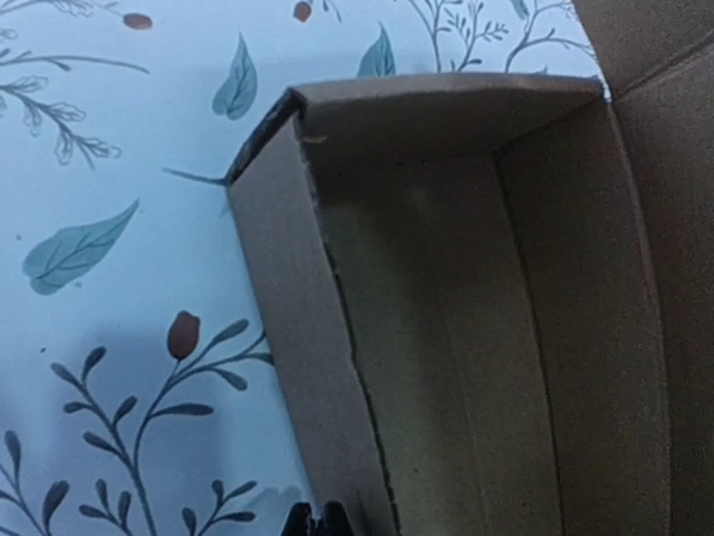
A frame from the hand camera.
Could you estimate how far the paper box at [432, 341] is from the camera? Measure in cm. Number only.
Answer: 13.5
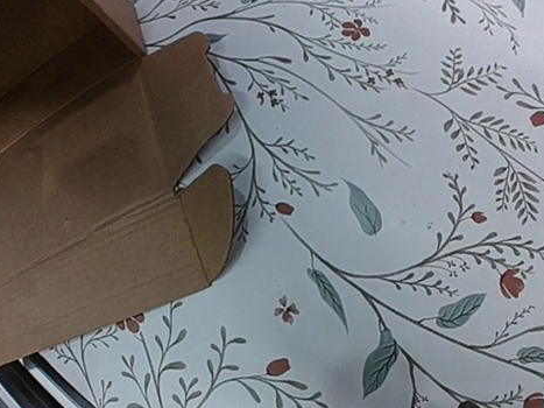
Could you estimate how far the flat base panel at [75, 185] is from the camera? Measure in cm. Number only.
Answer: 21.0
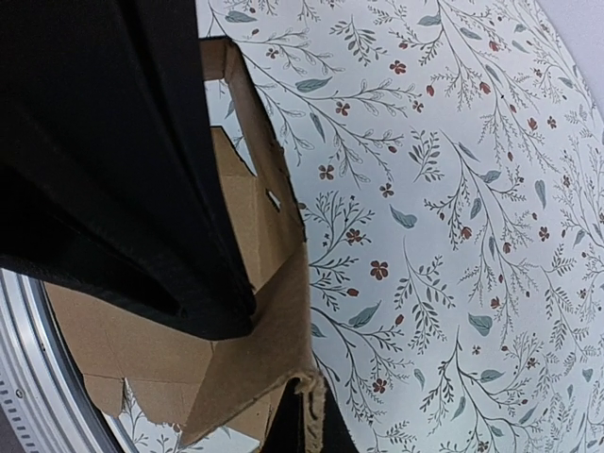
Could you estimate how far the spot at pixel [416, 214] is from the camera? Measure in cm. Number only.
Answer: 27.2
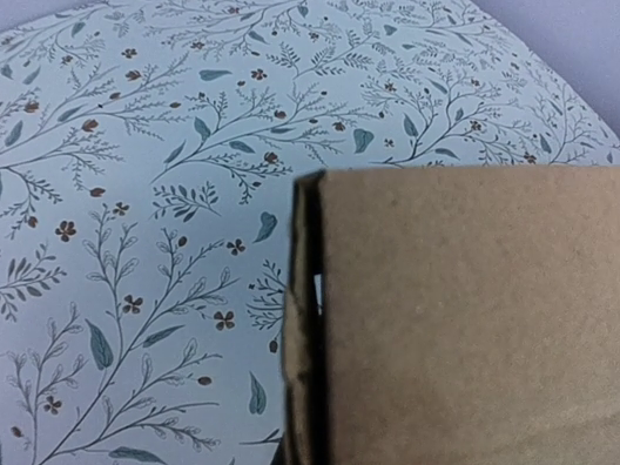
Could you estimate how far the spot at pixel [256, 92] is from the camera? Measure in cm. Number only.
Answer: 36.5
